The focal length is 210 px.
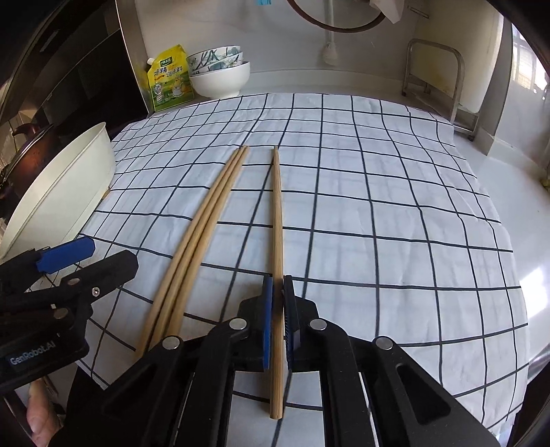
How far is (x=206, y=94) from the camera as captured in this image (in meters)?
0.355

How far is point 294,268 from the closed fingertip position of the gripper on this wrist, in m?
0.019

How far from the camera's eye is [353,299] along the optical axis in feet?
0.389

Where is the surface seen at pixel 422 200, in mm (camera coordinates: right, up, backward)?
(134, 31, -159)

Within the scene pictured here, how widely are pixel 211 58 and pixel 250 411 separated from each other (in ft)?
1.577

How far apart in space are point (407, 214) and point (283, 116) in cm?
22.5

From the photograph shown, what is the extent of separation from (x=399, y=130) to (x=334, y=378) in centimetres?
31.8

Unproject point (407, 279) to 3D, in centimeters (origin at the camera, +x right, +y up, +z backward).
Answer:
(8.8, -3.0, -12.0)

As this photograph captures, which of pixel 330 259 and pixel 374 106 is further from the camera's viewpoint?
pixel 374 106

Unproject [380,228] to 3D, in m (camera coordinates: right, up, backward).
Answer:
(0.079, 0.005, -0.147)

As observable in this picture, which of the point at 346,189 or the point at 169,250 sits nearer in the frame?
the point at 169,250

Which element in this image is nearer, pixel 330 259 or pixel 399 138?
pixel 330 259

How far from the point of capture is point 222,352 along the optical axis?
0.198 feet

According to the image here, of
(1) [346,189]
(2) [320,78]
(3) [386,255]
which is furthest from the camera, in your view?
(2) [320,78]

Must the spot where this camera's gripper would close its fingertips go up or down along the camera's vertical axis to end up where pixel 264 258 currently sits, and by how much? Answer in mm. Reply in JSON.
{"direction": "up", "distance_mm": 21}

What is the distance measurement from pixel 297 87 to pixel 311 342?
0.498 m

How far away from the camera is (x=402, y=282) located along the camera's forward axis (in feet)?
0.391

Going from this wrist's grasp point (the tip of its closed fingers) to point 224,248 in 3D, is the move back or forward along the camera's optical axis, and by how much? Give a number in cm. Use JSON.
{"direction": "forward", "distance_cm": 2.1}

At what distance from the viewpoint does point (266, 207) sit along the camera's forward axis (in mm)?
170

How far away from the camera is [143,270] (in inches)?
5.62

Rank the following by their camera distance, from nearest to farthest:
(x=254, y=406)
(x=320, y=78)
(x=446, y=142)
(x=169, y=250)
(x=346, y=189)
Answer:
(x=254, y=406) → (x=169, y=250) → (x=346, y=189) → (x=446, y=142) → (x=320, y=78)

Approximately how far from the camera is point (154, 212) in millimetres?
181

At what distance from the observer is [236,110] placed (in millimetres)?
305

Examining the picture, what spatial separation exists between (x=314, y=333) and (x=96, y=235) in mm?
247

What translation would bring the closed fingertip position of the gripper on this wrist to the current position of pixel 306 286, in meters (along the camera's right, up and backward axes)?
(0.018, 0.004, 0.002)

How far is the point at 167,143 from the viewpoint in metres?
0.275
